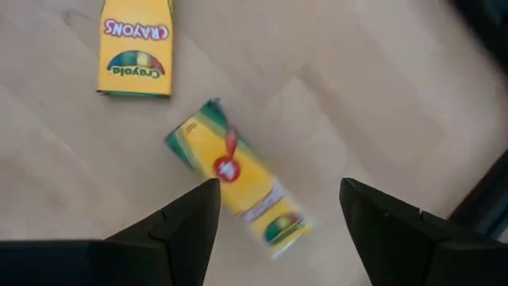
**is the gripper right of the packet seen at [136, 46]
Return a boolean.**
true

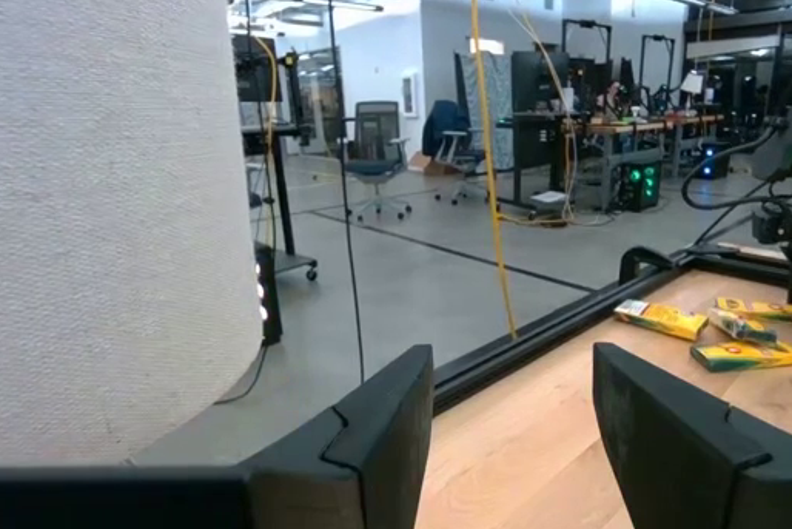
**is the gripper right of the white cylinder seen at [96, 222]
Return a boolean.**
true

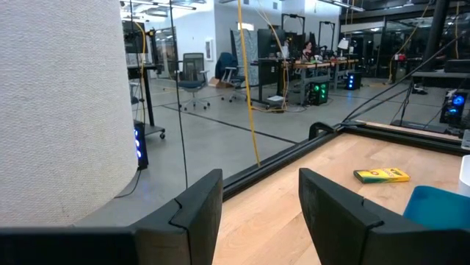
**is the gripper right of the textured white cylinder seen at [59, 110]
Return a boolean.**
true

